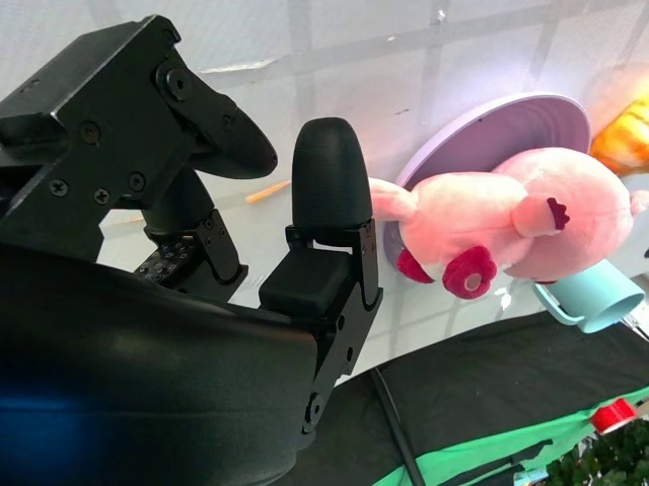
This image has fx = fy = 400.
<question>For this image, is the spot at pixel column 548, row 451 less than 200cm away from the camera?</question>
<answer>yes</answer>
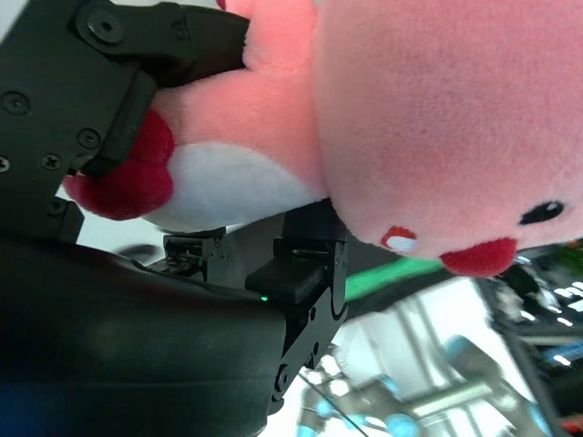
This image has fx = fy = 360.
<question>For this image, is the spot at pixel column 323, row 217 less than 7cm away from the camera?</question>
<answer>no</answer>
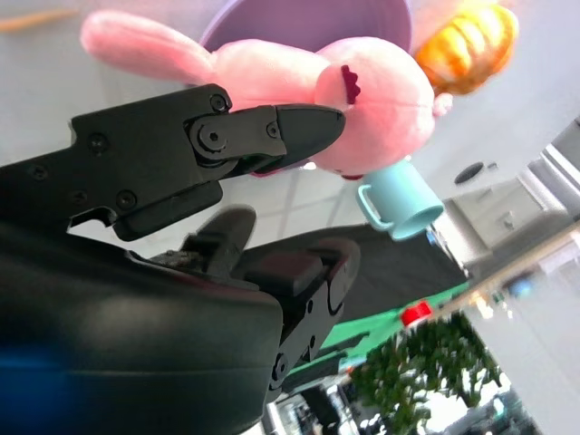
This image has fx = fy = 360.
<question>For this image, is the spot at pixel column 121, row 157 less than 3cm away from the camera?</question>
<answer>no</answer>
